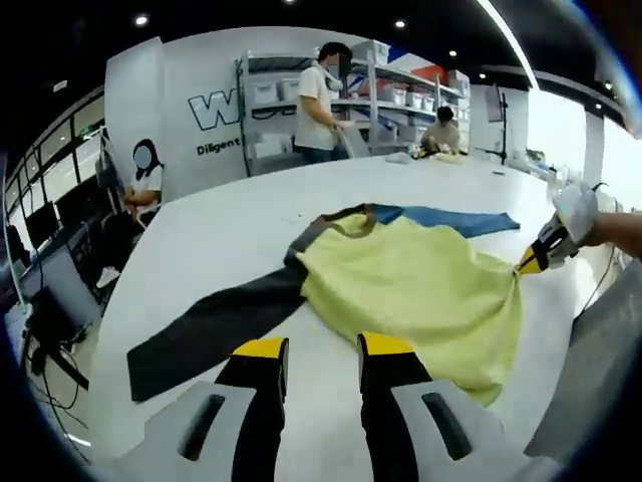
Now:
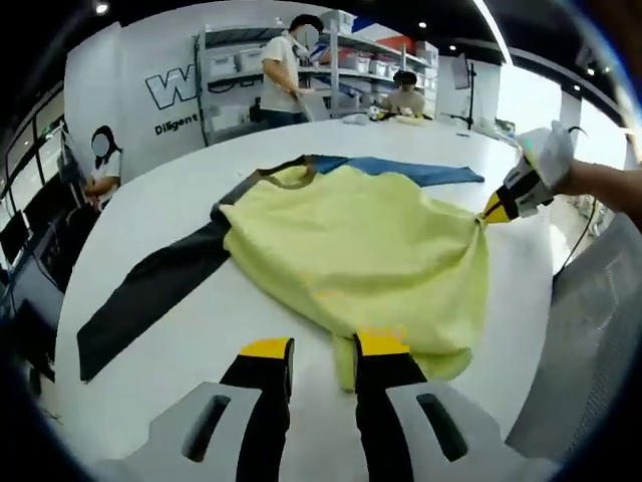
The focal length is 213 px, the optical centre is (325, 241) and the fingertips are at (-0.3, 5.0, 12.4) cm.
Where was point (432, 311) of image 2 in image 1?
[476, 355]
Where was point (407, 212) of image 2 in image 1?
[458, 268]
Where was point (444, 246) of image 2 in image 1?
[488, 300]
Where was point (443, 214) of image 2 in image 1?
[487, 270]
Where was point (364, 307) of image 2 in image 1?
[426, 353]
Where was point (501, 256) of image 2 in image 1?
[531, 304]
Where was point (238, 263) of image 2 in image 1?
[316, 310]
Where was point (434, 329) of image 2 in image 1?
[478, 369]
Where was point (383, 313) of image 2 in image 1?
[440, 358]
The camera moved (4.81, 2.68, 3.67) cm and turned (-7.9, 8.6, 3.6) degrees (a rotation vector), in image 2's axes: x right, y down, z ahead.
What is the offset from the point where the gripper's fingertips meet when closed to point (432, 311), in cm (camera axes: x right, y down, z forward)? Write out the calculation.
Same point in image 1: (476, 355)
Lens distortion: too large to triangulate
Depth ≈ 14.7 cm
Right of the camera ≈ 8.5 cm
Down from the camera ≈ 5.6 cm
Offset = (right, down, depth) - fingertips = (8.5, 5.6, 14.7) - (-0.3, 5.0, 12.4) = (8.8, 0.6, 2.3) cm
Between the fingers? no
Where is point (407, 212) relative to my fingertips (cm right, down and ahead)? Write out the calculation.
Same point in image 1: (458, 268)
Lens distortion: too large to triangulate
Depth ≈ 26.0 cm
Right of the camera ≈ 10.6 cm
Down from the camera ≈ -3.7 cm
Offset = (right, down, depth) - fingertips = (10.6, -3.7, 26.0) - (-0.3, 5.0, 12.4) = (10.9, -8.7, 13.6) cm
Between the fingers? no
